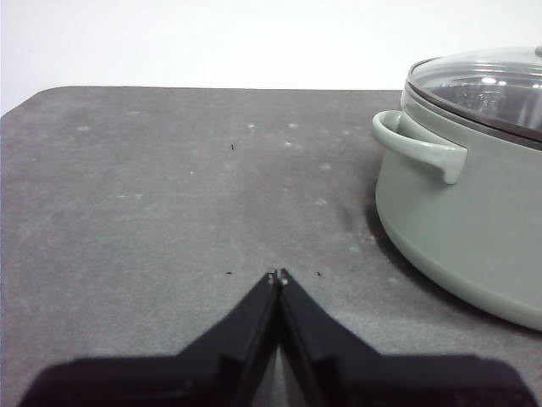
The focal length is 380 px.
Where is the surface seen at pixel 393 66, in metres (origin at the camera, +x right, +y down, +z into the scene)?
(0.236, -0.279, 0.785)

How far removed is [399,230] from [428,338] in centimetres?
8.4

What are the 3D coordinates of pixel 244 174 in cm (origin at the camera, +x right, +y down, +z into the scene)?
(-3.9, -3.5, 45.4)

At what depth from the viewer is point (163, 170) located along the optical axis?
1.483 feet

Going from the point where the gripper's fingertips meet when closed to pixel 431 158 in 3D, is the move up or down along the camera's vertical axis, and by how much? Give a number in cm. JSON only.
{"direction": "up", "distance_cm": 5.5}

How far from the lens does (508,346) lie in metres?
0.258

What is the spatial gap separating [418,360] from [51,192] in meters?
0.434

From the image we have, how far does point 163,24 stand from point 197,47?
0.070 meters

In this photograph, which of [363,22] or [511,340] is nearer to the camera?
[511,340]

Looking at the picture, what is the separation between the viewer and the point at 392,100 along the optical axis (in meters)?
0.704

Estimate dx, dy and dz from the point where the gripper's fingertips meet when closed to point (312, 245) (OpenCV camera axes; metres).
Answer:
(0.032, 0.010, 0.211)

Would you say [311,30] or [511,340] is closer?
[511,340]

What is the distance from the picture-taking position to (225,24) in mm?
703

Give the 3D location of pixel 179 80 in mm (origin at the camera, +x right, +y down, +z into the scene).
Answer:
(-190, -238, 746)

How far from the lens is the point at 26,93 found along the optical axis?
72.1 cm

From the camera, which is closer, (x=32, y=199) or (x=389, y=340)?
(x=389, y=340)

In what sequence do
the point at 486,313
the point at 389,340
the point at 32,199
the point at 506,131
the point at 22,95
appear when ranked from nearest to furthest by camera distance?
1. the point at 506,131
2. the point at 389,340
3. the point at 486,313
4. the point at 32,199
5. the point at 22,95

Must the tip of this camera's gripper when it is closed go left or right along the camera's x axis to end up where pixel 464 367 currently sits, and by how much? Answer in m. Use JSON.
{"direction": "right", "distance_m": 0.027}

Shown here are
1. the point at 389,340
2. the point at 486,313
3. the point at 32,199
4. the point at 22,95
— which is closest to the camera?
the point at 389,340

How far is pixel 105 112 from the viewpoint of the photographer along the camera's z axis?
2.007ft

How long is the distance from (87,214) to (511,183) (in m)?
0.349

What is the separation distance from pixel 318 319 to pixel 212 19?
71.2 centimetres

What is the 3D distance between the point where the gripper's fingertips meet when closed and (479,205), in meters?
0.162

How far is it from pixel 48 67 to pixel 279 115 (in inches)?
17.26

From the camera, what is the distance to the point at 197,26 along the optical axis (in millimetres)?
698

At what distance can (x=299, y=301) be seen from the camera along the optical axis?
105 millimetres

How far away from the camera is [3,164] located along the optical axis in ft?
1.476
